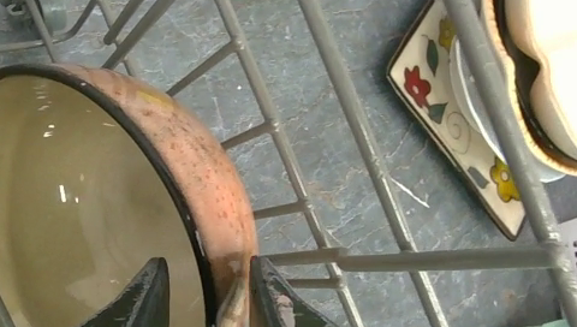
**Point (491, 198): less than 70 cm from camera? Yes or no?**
yes

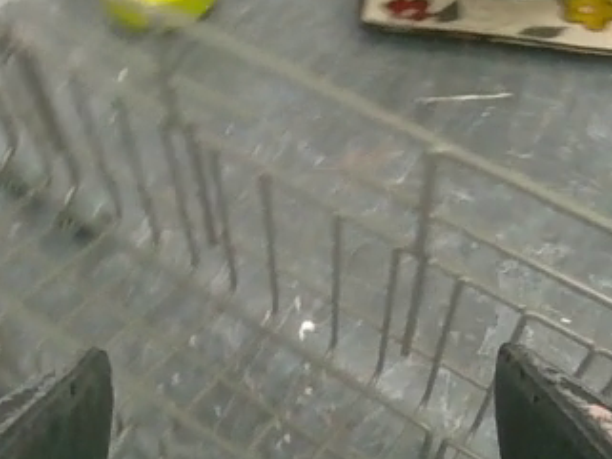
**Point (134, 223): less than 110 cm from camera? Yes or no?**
yes

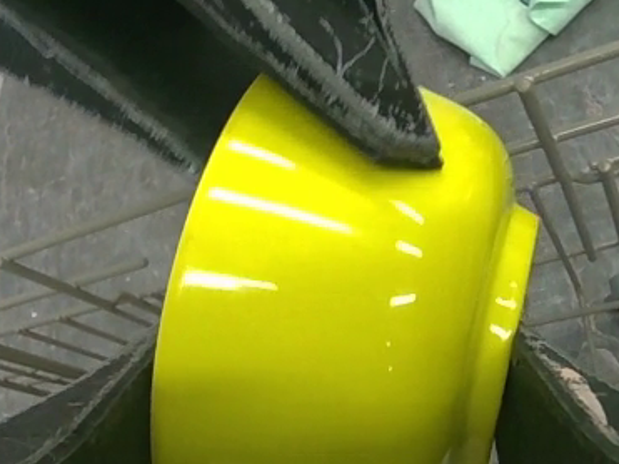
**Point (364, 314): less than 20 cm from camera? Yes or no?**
yes

